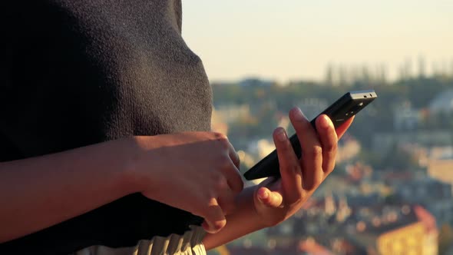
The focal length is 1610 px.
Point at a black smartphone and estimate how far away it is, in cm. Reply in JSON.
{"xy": [336, 117], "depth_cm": 145.9}
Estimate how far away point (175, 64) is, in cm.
159.1
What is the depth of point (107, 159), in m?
1.403
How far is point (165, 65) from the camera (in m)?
1.577
